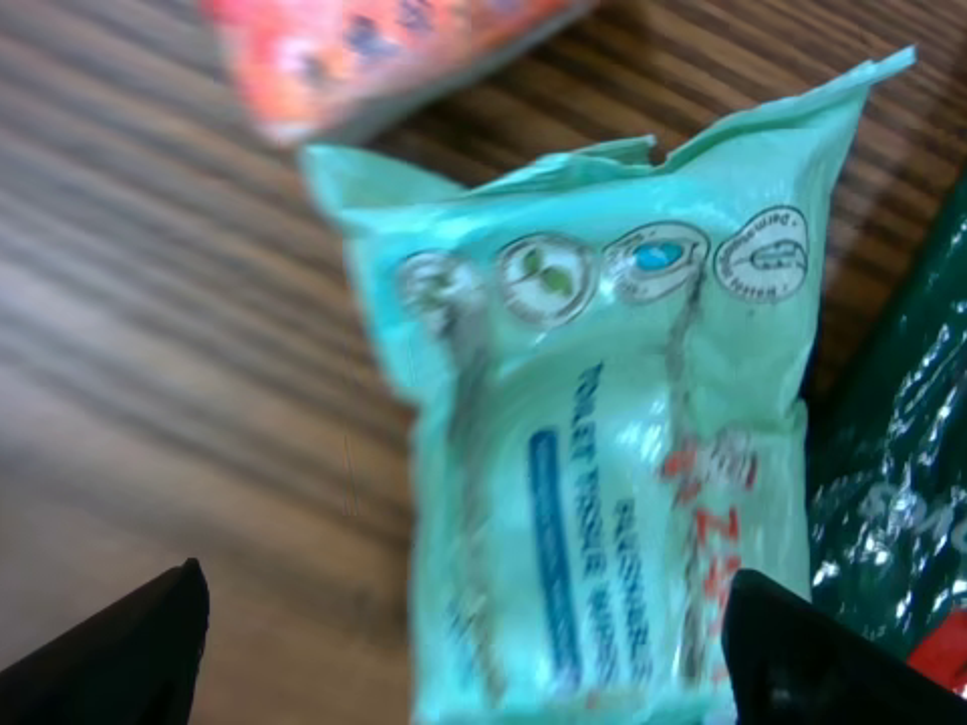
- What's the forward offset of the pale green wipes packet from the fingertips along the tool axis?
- I'd say 1.5 centimeters.
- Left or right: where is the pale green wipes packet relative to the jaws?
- I'd say right.
